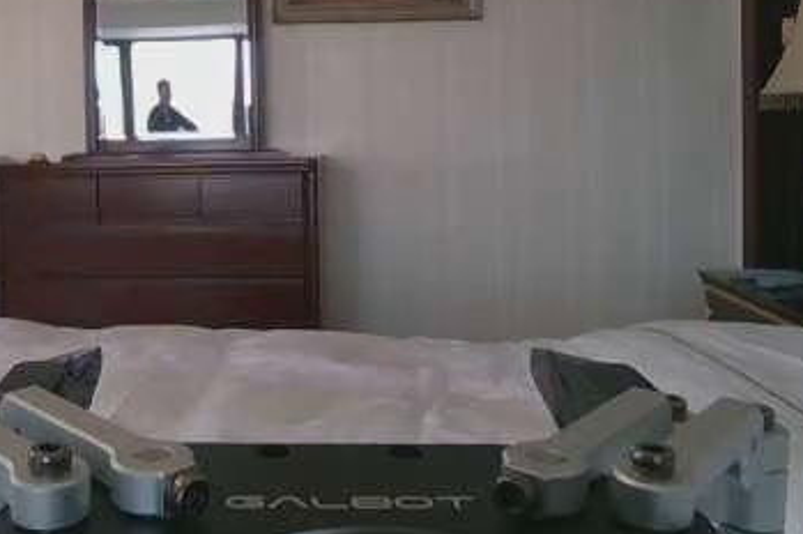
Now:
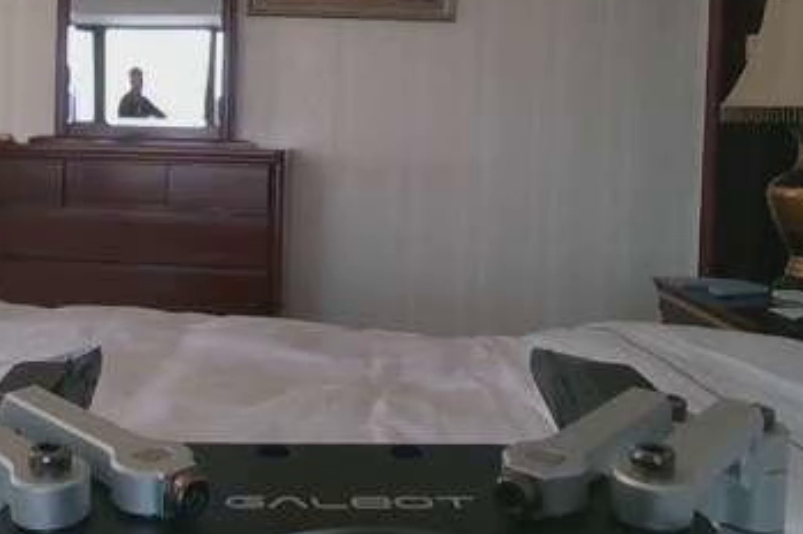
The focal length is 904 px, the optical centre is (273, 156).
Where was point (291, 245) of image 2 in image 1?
[327, 252]
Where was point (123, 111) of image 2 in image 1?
[152, 125]
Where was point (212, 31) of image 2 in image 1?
[238, 40]
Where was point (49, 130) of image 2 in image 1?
[81, 147]
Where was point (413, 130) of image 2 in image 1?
[444, 130]
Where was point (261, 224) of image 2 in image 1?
[296, 233]
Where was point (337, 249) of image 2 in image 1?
[373, 254]
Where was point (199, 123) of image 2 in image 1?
[228, 133]
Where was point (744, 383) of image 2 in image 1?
[798, 379]
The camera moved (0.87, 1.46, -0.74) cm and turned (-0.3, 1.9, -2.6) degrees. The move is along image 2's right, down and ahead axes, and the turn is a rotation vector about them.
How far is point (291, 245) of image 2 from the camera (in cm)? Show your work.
Match in image 1: (327, 252)
Lens distortion: small
Without the rotation = (327, 252) rotated by (0.3, -1.9, 2.6) degrees = (293, 249)
Disparity in y = 249 − 245 = 4 px, too small to triangulate
Estimated depth ≈ 355.7 cm
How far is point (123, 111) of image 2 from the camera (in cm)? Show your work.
Match in image 1: (152, 125)
Lens distortion: small
Without the rotation = (152, 125) rotated by (0.3, -1.9, 2.6) degrees = (123, 114)
Disparity in y = 114 − 111 = 3 px, too small to triangulate
Estimated depth ≈ 356.2 cm
